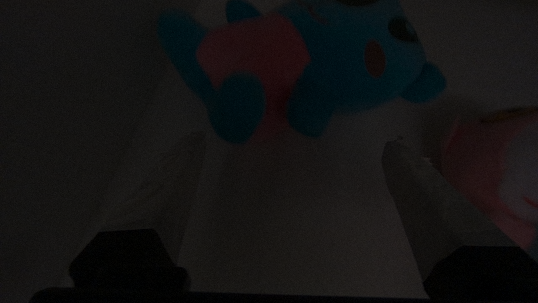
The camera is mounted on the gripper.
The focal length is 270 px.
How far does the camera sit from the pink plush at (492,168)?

195mm.

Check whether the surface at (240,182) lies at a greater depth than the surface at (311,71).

Yes.

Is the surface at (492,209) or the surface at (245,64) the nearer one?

The surface at (245,64).

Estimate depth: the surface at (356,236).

201mm.

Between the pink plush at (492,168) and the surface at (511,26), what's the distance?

231mm.

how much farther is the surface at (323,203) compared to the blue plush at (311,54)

45mm.

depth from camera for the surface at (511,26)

314mm.

